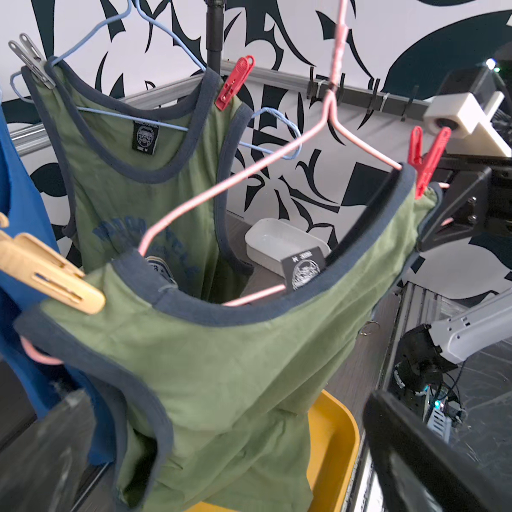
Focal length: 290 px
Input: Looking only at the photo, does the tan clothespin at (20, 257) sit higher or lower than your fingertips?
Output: higher
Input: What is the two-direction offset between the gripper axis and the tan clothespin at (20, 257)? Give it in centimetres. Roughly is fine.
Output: left 10 centimeters; up 2 centimeters
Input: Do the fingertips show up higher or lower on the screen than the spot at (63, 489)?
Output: higher
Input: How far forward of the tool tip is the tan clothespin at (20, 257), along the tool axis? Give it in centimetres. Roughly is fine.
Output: roughly 6 centimeters
